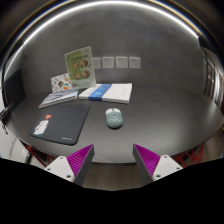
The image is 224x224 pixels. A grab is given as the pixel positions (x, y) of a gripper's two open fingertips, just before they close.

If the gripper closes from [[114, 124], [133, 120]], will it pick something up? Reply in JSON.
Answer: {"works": false, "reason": "finger_hits_object"}

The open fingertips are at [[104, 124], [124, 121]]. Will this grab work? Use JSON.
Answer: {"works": true}

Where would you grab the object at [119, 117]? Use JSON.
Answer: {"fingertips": [[103, 119], [124, 117]]}

